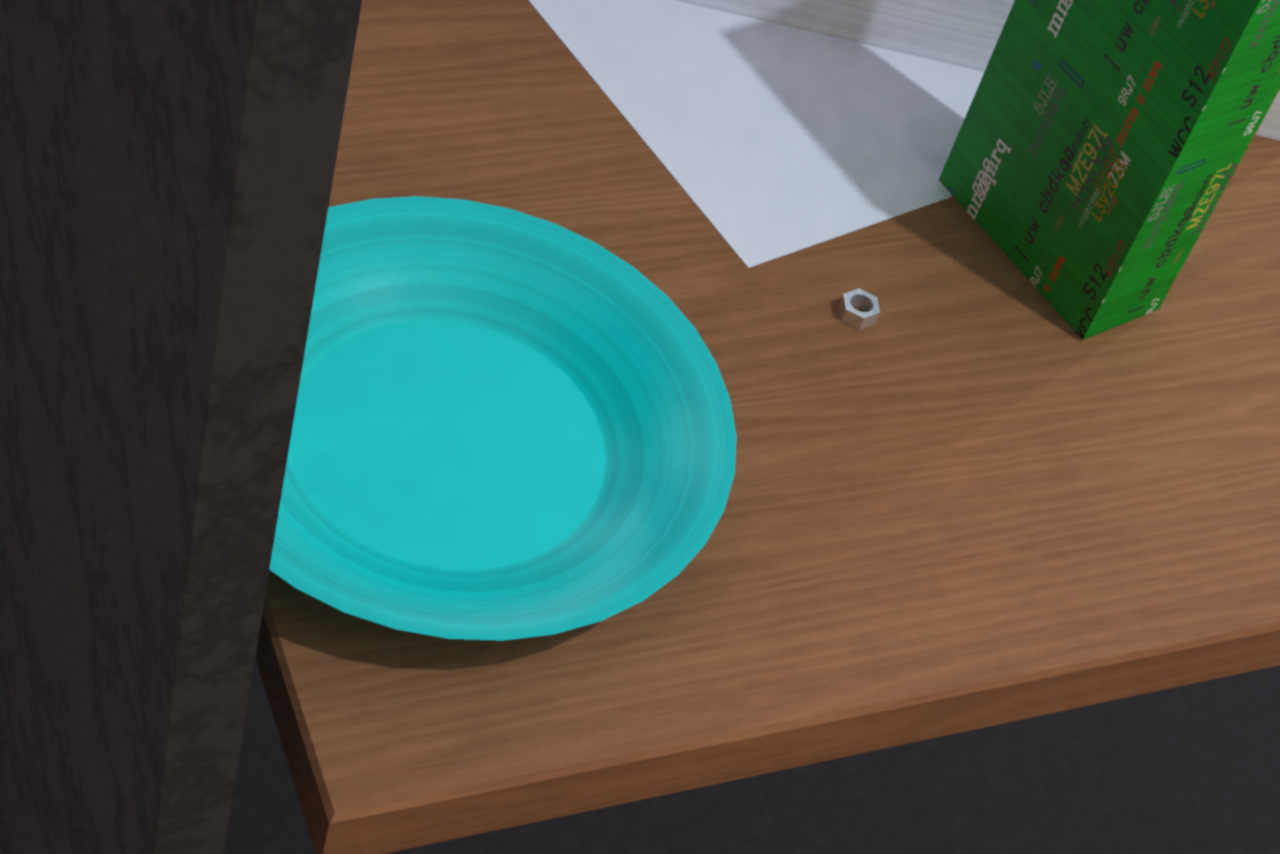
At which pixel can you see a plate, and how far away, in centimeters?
[494, 426], 82.0 centimeters

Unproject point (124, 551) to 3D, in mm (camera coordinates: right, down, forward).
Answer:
(-138, 33, 653)

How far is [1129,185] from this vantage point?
86.4 centimetres

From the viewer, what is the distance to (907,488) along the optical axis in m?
0.847

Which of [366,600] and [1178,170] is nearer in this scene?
[366,600]

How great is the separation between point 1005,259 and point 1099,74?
0.319 feet

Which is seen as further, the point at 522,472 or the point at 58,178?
the point at 522,472

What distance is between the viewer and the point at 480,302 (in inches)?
33.46

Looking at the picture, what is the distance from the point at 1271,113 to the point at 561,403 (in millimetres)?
353

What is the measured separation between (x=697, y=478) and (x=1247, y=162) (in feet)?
1.070

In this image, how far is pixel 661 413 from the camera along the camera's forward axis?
32.57 inches

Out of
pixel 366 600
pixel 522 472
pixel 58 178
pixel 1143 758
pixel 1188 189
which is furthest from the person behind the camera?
pixel 1143 758

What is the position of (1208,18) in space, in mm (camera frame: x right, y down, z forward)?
(188, -135, 808)

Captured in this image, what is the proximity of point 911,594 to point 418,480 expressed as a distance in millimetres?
168

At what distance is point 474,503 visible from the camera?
31.39 inches

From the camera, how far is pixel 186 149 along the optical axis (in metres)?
0.516

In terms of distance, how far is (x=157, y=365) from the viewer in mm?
576

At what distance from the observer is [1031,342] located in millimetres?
906
